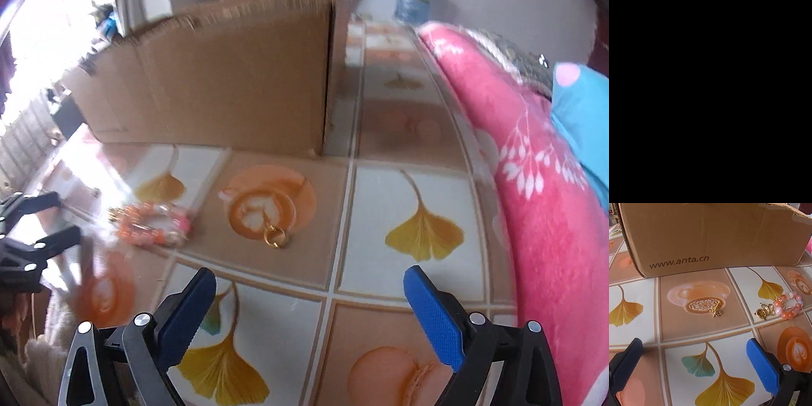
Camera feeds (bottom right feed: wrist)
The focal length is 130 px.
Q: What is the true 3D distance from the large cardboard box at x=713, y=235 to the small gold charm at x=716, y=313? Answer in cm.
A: Best guess: 8.9 centimeters.
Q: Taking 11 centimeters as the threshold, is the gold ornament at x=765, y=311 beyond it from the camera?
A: yes
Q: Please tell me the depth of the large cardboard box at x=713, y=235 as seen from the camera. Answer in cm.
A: Estimated at 13.0 centimeters.
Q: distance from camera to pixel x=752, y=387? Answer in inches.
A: Pixel x=752, y=387 sits about 3.7 inches away.
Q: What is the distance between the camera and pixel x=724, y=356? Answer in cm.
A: Roughly 11.0 centimeters from the viewpoint.
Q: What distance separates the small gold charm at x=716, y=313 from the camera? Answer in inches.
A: 5.3 inches, roughly.
